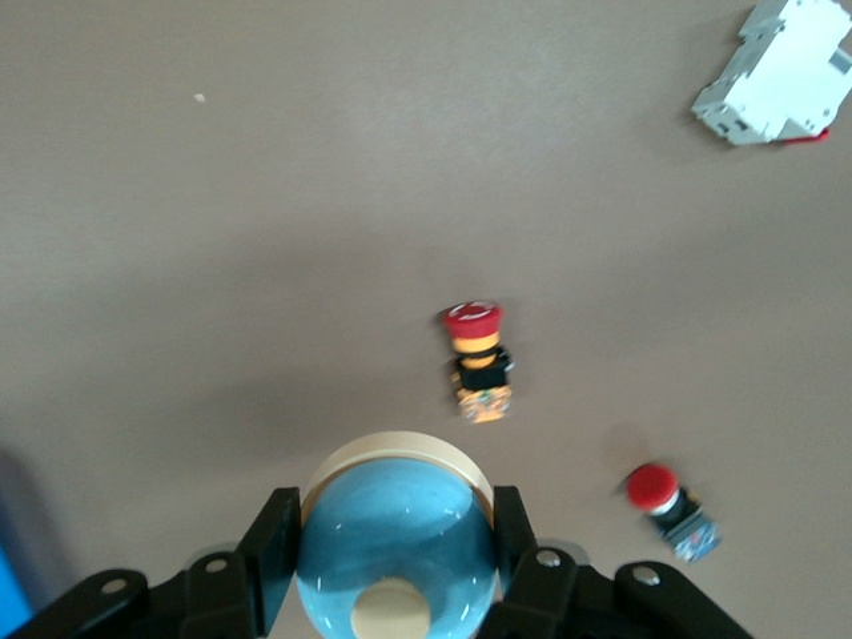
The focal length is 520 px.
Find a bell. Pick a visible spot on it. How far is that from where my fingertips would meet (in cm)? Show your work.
Where the fingertips would meet: at (395, 509), depth ≈ 16.4 cm
Bell: at (400, 534), depth ≈ 12.2 cm
Forward = object depth - fingertip depth = 12.2 - 16.4 = -4.2 cm
Right of the fingertips ≈ 0.4 cm
Down from the fingertips ≈ -0.9 cm
Distance = √(forward² + right² + down²) = √((-4.2)² + 0.4² + (-0.9)²) = 4.3 cm
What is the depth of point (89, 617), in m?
0.095
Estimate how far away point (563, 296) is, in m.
0.360
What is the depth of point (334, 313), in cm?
35.0
